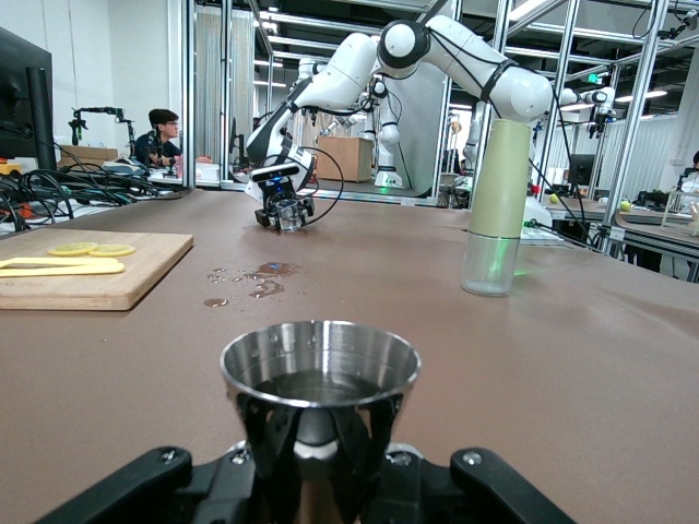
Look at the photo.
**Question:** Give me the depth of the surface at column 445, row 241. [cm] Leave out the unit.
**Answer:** 99.4

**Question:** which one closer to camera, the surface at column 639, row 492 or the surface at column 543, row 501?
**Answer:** surface at column 543, row 501

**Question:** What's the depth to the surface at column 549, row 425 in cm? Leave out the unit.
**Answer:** 29.4

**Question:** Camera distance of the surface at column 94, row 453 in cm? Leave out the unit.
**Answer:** 23.1

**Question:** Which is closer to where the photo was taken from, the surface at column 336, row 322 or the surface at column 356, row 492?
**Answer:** surface at column 356, row 492

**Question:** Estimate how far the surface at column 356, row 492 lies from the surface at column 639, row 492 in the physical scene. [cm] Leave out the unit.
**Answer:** 22.9

